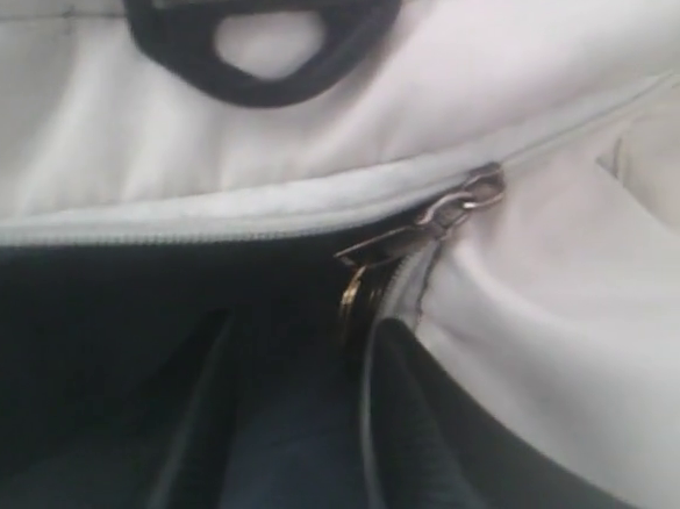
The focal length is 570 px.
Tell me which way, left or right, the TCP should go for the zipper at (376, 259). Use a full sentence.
In this image, the zipper at (376, 259) sits on the gripper's right.
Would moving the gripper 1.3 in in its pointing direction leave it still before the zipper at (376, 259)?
no
